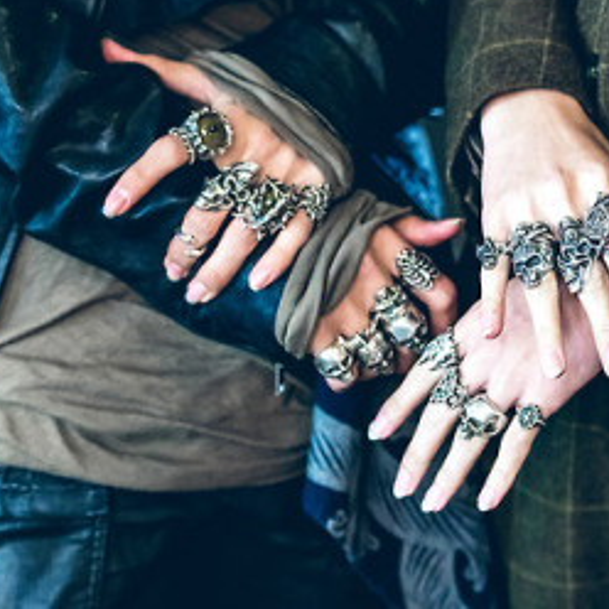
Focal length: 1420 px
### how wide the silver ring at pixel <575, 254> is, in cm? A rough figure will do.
2

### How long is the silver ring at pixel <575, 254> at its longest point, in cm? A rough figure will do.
4

